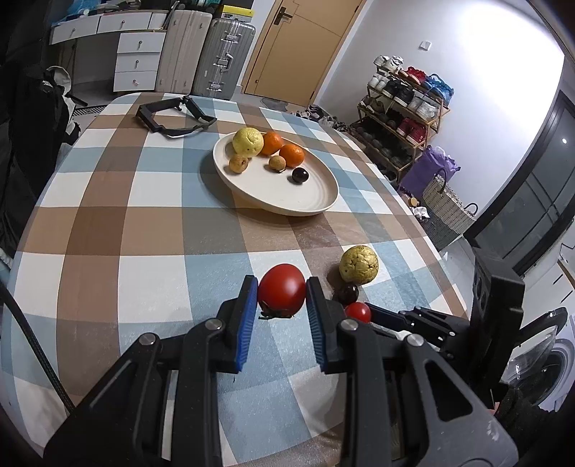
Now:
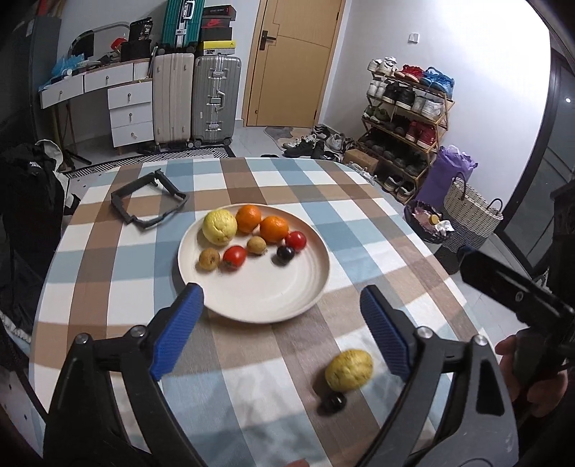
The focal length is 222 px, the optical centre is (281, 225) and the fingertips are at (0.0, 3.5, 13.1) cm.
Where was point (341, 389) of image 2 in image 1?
[354, 277]
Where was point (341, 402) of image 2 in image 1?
[354, 290]
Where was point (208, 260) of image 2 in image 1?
[240, 162]
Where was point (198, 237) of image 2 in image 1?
[226, 149]
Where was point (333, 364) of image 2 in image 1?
[348, 252]
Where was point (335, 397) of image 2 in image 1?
[348, 287]
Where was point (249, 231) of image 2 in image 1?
[269, 154]
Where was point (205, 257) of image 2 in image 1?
[237, 159]
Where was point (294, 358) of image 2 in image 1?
[309, 251]
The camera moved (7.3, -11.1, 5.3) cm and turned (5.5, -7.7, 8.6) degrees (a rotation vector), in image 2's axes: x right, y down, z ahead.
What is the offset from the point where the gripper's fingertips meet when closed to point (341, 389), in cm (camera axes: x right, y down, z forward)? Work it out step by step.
Match in image 1: (354, 277)
Lens distortion: too large to triangulate
Depth ≈ 19.0 cm
Right of the camera ≈ 6.6 cm
Down from the camera ≈ 18.3 cm
From the fingertips = (right, down, depth) - fingertips = (6.6, 18.3, 19.0) - (0.0, 3.5, 13.1) = (6.6, 14.8, 5.9) cm
Would closing now pinch that exact spot? no
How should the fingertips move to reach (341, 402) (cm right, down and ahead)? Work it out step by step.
Match in image 1: (354, 290)
Lens distortion: too large to triangulate
Depth ≈ 18.2 cm
Right of the camera ≈ 6.7 cm
Down from the camera ≈ 19.9 cm
From the fingertips = (right, down, depth) - fingertips = (6.7, 19.9, 18.2) - (0.0, 3.5, 13.1) = (6.7, 16.4, 5.1) cm
Would closing now pinch that exact spot? no
